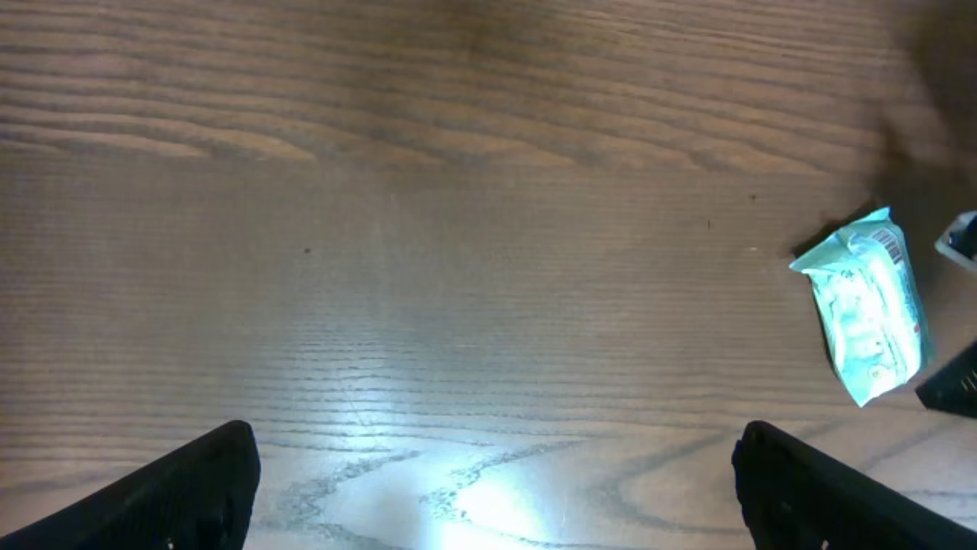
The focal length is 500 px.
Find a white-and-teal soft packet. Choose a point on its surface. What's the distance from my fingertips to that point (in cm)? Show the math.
Where the fingertips would meet: pixel (487, 451), depth ~ 9.5 cm
White-and-teal soft packet: pixel (857, 268), depth ~ 32.9 cm
Forward = object depth - fingertip depth = 32.9 - 9.5 = 23.4 cm
Right of the fingertips ~ 24.5 cm
Down from the fingertips ~ -3.9 cm
Total distance = sqrt(forward**2 + right**2 + down**2) = sqrt(23.4**2 + 24.5**2 + (-3.9)**2) = 34.1 cm
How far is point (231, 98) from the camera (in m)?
0.288
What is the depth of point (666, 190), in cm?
33.1
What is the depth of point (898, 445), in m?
0.371
